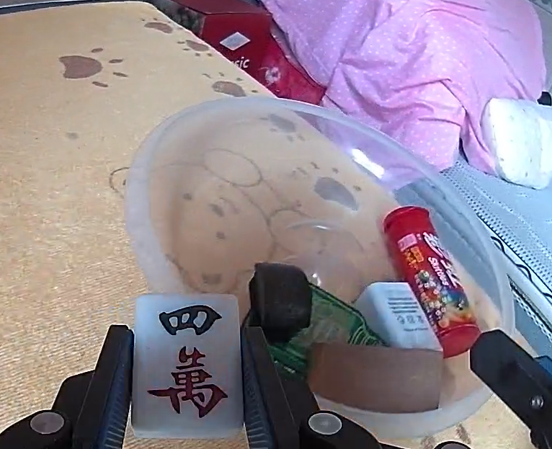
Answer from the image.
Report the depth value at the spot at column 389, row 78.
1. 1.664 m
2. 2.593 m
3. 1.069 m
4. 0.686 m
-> 3.
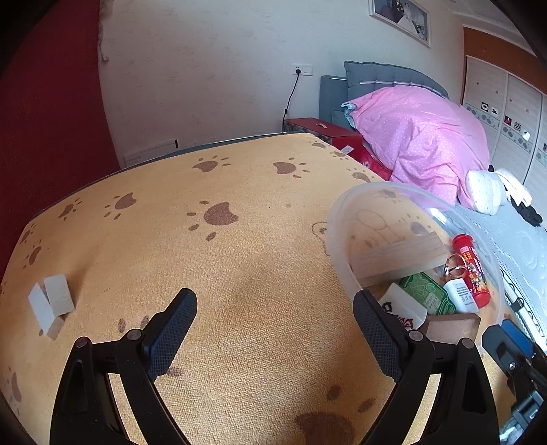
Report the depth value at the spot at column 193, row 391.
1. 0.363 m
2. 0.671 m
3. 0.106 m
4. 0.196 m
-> 3.
